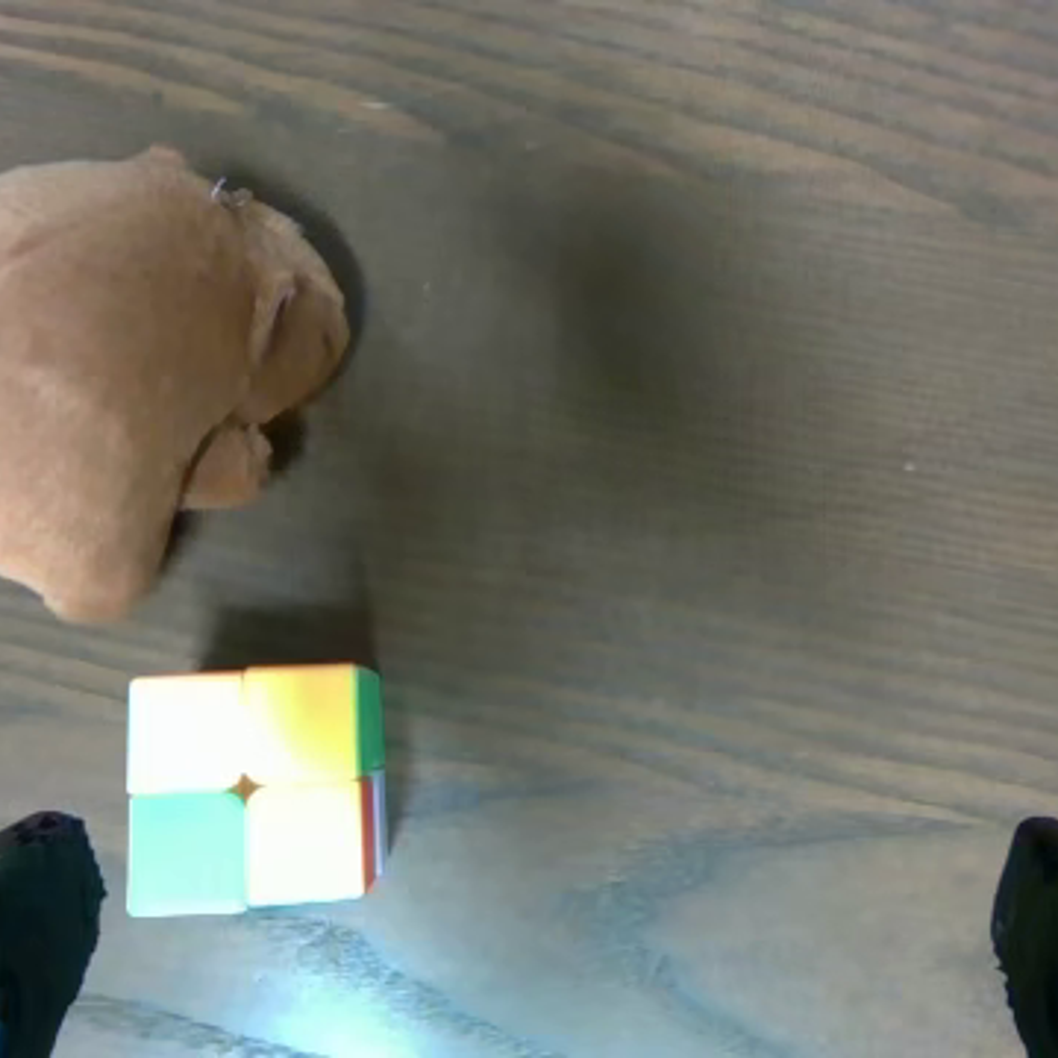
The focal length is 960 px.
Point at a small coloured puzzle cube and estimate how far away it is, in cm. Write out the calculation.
Pixel: (254, 745)
Edge pixels: (255, 668), (255, 903)
Size in pixels = 903 - 668 = 235 px
Physical size ≈ 4.8 cm
Distance from the camera = focal length · physical size / size in pixels = 960 · 4.8 / 235 = 19.6 cm
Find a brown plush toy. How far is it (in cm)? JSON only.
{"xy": [66, 351], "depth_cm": 18.6}
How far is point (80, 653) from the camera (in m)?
0.254
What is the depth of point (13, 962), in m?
0.087
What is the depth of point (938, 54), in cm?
30.4
